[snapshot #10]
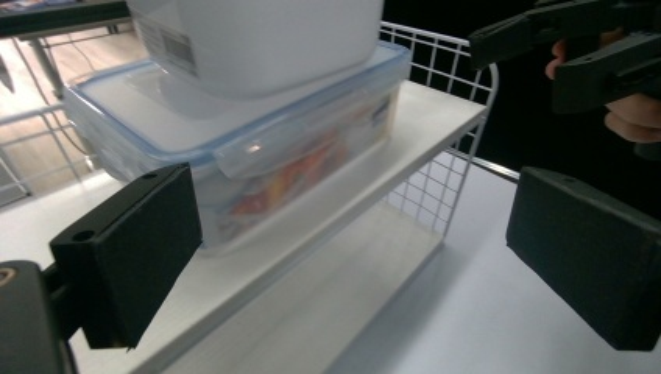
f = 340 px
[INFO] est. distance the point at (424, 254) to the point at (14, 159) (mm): 2036
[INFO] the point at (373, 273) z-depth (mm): 397
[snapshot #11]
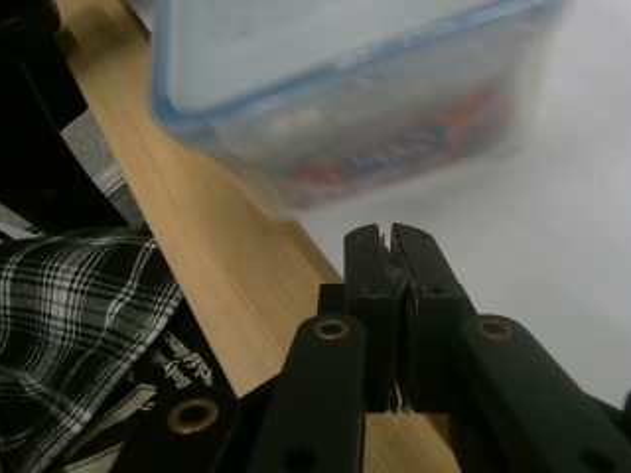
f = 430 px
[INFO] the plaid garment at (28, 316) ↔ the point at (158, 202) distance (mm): 114
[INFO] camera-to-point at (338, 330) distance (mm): 73
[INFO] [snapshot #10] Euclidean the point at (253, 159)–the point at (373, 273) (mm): 279
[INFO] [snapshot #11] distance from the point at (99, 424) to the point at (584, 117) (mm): 266
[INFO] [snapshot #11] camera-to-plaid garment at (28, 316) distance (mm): 267
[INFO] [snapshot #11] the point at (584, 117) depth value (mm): 155
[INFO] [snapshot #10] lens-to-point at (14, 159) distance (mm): 1614
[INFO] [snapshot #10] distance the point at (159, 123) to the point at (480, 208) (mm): 474
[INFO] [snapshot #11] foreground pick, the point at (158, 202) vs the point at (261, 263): point at (261, 263)
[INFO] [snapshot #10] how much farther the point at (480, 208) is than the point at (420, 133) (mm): 229
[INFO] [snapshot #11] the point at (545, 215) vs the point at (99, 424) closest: point at (545, 215)
